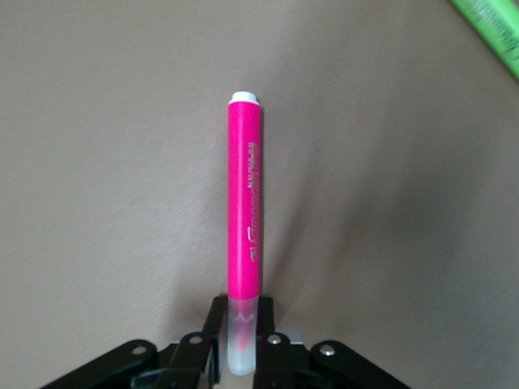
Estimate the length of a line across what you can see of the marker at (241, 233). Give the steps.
Actual size ~ 1.5 cm
Edge pixels: (228, 233), (261, 233)
Size in pixels = 261 - 228 = 33 px
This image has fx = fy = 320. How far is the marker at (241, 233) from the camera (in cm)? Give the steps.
Depth = focal length * actual size / size in pixels = 320 * 1.5 / 33 = 14.5 cm
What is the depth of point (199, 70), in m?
0.149
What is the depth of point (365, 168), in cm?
14.9
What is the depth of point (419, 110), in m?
0.147
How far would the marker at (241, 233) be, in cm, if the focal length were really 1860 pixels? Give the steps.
Depth = focal length * actual size / size in pixels = 1860 * 1.5 / 33 = 84.5 cm
